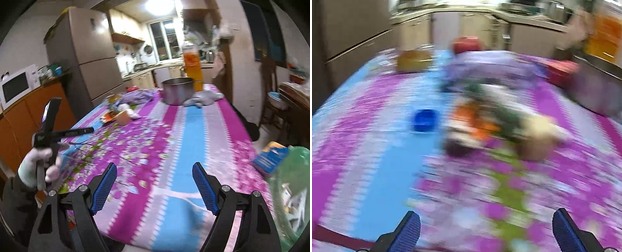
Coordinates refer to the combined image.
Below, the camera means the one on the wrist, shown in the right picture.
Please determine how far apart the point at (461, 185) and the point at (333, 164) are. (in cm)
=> 17.1 centimetres
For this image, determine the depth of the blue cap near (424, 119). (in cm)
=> 28.2 centimetres
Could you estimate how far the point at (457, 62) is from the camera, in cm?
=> 36.6 centimetres
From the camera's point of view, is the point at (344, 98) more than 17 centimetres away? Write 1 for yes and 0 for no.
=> 1
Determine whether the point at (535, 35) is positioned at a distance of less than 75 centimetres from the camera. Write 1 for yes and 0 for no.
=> 0
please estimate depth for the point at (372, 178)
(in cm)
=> 20.1 centimetres
